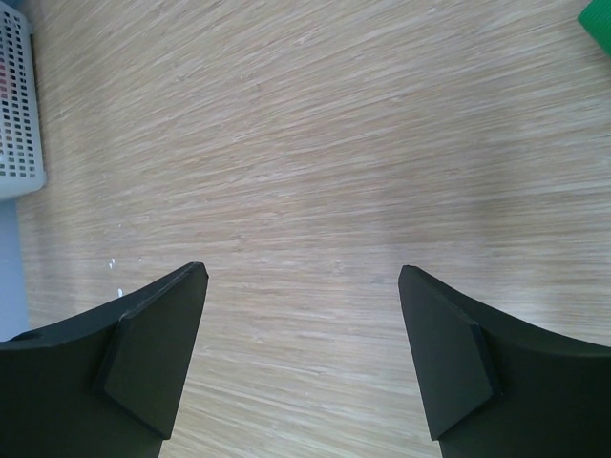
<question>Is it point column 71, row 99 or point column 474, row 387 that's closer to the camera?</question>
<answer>Point column 474, row 387.</answer>
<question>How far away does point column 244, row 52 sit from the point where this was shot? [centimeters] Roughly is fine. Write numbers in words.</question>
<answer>Thirty-three centimetres.</answer>
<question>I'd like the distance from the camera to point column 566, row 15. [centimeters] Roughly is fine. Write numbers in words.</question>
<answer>Twenty centimetres.</answer>
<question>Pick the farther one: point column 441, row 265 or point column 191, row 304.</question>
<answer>Point column 441, row 265.</answer>
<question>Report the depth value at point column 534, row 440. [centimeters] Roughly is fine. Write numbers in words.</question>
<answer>Seven centimetres.</answer>
